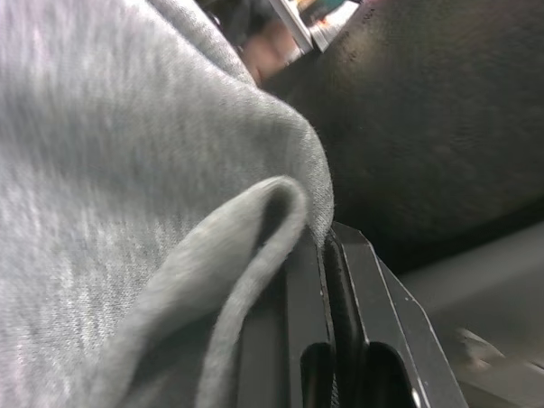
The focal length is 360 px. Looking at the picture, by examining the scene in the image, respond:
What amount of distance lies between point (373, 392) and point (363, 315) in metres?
0.013

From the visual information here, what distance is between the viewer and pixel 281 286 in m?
0.066

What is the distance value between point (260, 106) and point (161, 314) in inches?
1.87

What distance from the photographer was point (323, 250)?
7.7 centimetres

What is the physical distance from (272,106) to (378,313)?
0.048m

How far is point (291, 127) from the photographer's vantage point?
0.264ft

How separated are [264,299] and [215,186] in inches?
1.12

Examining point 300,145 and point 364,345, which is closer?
point 364,345

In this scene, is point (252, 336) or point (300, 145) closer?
point (252, 336)

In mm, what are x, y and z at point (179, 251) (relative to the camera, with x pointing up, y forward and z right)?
(-9, 66, -17)

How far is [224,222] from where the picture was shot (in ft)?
0.223

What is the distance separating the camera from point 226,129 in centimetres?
7.8

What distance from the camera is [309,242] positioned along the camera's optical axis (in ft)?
0.245

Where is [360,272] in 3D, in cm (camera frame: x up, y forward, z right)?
(-1.3, 6.9, 1.7)

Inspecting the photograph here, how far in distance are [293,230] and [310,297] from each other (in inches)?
0.56

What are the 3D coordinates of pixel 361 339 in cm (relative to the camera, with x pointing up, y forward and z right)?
(-2.3, 5.9, 1.5)

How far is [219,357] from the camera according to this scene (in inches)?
2.42

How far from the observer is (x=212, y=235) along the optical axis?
0.067 m

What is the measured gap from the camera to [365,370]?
60 mm
